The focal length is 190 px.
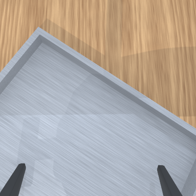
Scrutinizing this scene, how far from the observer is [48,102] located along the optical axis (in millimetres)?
150

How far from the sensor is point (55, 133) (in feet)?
0.481

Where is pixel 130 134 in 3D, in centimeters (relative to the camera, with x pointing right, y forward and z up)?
(2.6, 15.5, -3.0)

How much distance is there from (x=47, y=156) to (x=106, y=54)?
99 mm

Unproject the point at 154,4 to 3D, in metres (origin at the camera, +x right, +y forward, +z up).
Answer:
(0.057, 0.184, 0.094)

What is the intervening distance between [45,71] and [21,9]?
0.064 meters

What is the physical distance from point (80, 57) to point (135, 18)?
0.075 m

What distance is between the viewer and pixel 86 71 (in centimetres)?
15.9

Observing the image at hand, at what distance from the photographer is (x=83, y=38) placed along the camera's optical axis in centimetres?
16.7

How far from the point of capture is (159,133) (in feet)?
0.520

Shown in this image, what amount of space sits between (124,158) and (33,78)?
0.097m

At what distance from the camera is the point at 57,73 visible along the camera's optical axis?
15.5 cm

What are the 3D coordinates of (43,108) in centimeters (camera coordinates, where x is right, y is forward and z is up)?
(-4.4, 14.9, -0.8)

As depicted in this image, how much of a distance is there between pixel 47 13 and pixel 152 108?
12.5 cm

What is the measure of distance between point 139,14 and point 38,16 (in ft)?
0.317

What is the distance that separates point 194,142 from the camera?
16.1 centimetres

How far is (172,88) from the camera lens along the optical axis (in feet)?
0.560

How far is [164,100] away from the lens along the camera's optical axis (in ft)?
0.550
